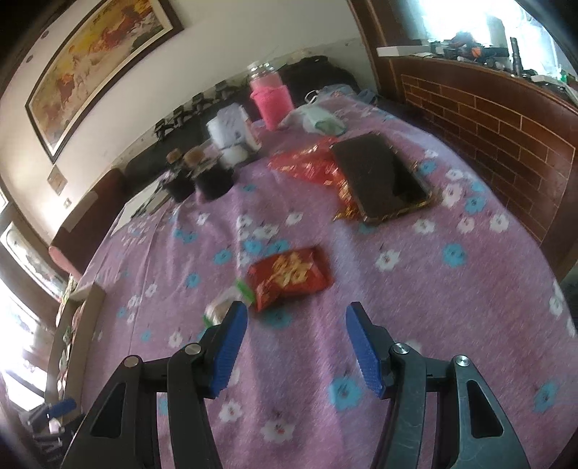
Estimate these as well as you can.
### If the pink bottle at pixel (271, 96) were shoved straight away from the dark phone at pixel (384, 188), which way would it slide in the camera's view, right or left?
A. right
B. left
B. left

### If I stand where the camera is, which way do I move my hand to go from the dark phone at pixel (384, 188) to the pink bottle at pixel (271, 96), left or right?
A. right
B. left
B. left

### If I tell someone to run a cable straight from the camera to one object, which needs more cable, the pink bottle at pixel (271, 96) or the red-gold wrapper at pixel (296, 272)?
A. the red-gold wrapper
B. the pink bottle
B. the pink bottle

